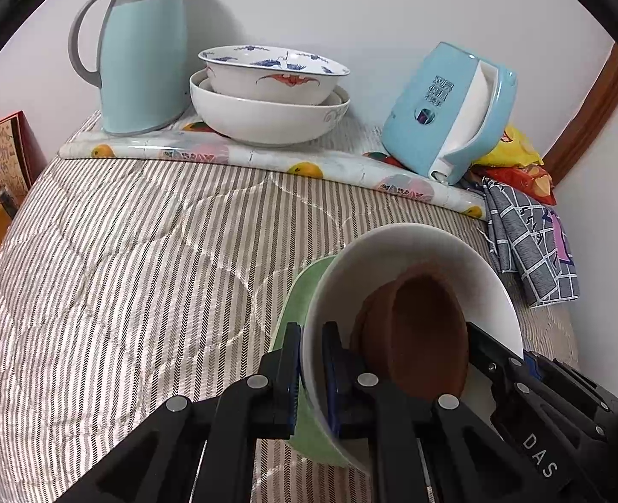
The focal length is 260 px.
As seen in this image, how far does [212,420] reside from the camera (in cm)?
6.2

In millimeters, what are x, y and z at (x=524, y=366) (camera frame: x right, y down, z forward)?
(105, 55, 86)

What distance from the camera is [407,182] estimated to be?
0.945 feet

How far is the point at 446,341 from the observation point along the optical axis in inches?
4.72

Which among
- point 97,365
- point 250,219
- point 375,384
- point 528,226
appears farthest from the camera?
point 528,226

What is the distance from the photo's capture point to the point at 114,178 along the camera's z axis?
22.2 cm

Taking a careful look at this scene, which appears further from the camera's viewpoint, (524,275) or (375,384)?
(524,275)

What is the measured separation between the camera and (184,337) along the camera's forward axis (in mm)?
165

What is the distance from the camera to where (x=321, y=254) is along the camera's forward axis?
232 mm

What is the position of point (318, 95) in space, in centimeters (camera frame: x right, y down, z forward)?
(1.0, -16.3, 23.9)

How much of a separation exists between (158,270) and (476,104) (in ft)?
1.208

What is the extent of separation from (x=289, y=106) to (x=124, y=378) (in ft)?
0.844

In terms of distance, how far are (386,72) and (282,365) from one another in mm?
440

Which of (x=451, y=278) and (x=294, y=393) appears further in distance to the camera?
(x=451, y=278)

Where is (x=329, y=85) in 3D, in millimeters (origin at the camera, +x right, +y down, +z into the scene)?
(22, -176, 237)

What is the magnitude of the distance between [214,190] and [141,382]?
185mm

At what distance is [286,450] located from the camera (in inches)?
5.44

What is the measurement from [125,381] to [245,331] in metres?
0.101

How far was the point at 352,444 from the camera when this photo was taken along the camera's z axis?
0.233ft

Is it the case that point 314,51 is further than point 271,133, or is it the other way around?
point 314,51

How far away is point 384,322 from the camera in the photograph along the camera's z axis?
0.091 m

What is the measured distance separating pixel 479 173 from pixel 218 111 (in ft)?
1.377

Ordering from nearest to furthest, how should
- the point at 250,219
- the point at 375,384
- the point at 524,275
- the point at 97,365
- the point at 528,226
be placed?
the point at 375,384
the point at 97,365
the point at 250,219
the point at 524,275
the point at 528,226
